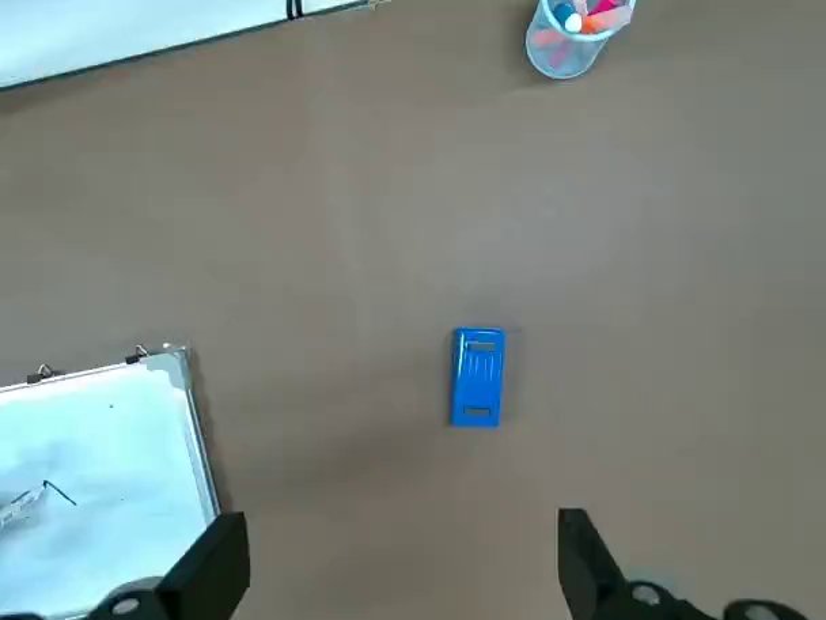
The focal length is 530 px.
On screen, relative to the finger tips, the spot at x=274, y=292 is higher.
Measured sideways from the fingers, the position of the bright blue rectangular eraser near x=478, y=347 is 5.2 centimetres to the right.
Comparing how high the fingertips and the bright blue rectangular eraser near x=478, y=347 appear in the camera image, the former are lower.
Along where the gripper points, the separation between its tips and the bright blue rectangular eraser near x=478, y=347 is 40.9 centimetres.
